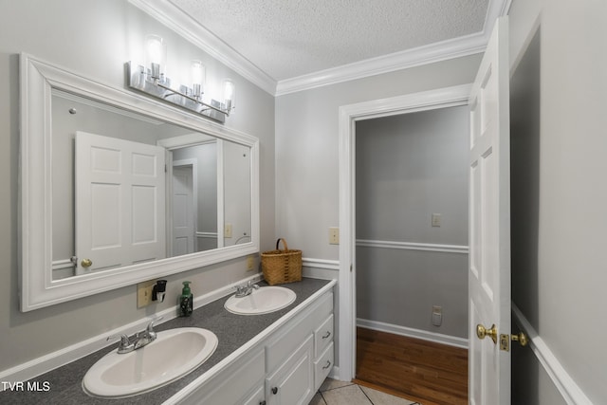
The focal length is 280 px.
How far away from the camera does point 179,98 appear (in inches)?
59.6

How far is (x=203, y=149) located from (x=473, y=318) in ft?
5.83

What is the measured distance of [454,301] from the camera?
2578 mm

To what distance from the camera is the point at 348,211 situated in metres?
2.08

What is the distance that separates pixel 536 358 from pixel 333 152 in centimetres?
161

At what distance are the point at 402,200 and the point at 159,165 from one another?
2222 mm

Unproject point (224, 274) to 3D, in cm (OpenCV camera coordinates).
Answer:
(-52, 47, 183)

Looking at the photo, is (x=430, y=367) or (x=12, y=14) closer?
(x=12, y=14)

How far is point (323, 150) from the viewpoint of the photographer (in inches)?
85.9

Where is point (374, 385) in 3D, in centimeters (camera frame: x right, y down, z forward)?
(52, 136, 207)

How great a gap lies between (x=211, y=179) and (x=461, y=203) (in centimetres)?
217

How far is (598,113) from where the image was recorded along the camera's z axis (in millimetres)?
582

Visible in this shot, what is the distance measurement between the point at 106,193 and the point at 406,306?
2.69m

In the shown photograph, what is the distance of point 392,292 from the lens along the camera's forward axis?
2.87 m

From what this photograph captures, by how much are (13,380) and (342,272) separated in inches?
67.6

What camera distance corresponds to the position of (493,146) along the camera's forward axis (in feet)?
3.17

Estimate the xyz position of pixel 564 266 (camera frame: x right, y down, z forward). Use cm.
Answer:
(68, 17, 73)

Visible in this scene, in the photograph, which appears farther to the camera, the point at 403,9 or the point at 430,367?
the point at 430,367

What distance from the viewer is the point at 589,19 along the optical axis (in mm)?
619

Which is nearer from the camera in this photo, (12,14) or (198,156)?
(12,14)

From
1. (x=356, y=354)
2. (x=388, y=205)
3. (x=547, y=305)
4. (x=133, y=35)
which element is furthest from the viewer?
(x=388, y=205)

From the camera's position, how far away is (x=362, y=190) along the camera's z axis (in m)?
3.02

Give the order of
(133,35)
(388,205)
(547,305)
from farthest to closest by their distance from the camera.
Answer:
(388,205), (133,35), (547,305)
